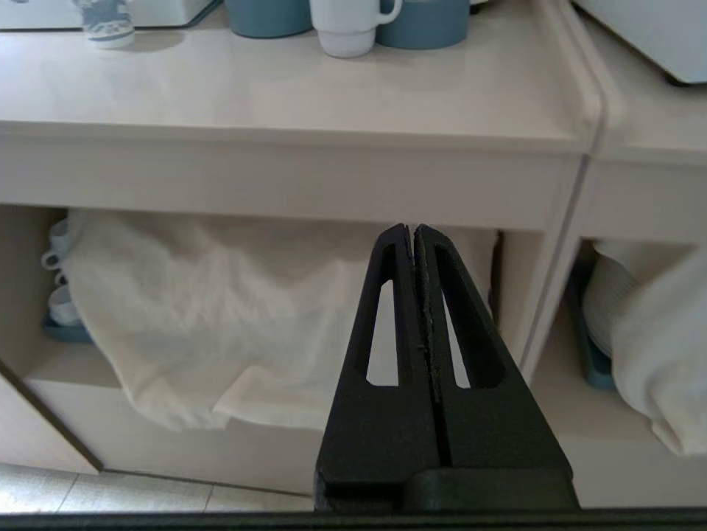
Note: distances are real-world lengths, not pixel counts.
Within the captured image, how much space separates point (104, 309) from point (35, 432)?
36.8 centimetres

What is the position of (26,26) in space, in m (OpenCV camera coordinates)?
(-0.426, -0.312, 0.645)

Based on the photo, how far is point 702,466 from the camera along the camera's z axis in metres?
0.717

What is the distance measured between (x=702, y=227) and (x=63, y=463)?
1.233 meters

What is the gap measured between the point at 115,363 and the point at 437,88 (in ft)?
2.173

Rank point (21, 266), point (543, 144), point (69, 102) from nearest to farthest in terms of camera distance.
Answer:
point (543, 144) → point (69, 102) → point (21, 266)

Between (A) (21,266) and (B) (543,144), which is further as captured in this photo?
(A) (21,266)

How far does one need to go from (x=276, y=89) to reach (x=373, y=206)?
0.151 m

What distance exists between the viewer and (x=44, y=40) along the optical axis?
24.25 inches

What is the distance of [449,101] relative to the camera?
44.0cm

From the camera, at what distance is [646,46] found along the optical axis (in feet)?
1.503

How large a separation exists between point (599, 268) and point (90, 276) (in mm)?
818

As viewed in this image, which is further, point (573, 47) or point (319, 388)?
point (319, 388)

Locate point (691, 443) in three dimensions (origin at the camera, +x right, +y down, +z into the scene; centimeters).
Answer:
(48.6, 25.5, 66.7)

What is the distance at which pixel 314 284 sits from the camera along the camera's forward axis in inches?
27.85

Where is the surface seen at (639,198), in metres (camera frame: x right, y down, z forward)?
(0.249, -0.059, 0.407)

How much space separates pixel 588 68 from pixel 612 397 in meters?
0.551

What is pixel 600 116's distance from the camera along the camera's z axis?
1.210 ft

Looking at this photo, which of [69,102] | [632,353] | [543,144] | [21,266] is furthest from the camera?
[21,266]

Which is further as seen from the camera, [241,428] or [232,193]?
[241,428]

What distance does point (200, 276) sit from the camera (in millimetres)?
755

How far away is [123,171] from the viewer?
0.481 m

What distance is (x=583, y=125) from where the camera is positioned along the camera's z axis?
0.370 meters
